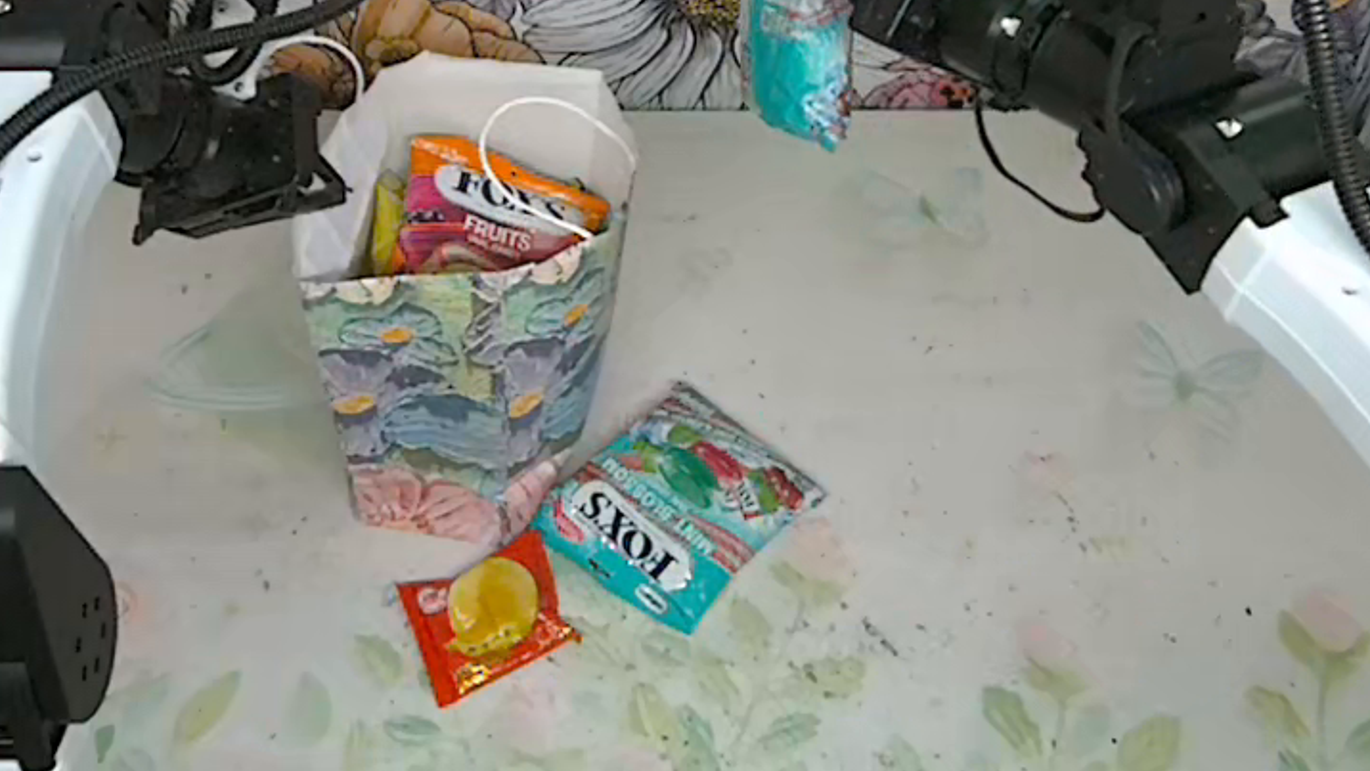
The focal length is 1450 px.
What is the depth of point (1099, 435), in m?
1.054
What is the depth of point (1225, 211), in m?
0.548
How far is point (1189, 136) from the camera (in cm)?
56.1
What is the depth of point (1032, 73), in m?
0.640
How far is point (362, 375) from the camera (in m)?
0.866
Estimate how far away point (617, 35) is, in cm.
121.1
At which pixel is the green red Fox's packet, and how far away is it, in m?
(672, 513), 0.968 m
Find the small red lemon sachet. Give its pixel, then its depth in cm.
(475, 626), 93.9 cm
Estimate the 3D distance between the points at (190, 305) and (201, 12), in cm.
39.3
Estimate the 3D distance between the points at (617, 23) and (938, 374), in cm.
38.7
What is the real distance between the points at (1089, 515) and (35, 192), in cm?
73.5
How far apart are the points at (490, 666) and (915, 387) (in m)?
0.380
